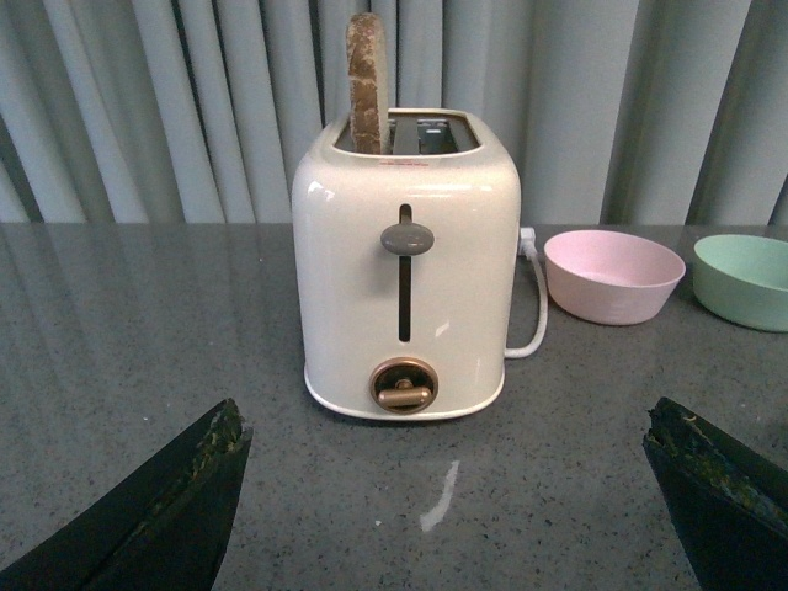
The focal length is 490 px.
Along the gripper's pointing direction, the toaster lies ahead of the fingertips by 13 centimeters.
